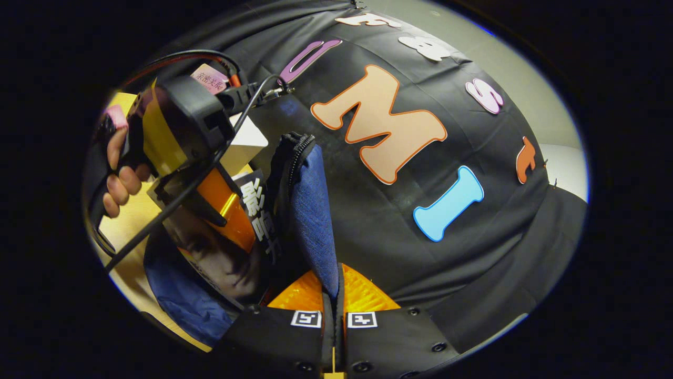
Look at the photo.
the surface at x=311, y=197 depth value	0.087m.
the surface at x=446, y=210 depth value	0.476m.
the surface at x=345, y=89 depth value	0.450m.
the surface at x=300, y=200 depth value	0.086m.
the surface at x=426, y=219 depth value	0.493m.
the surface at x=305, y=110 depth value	0.502m.
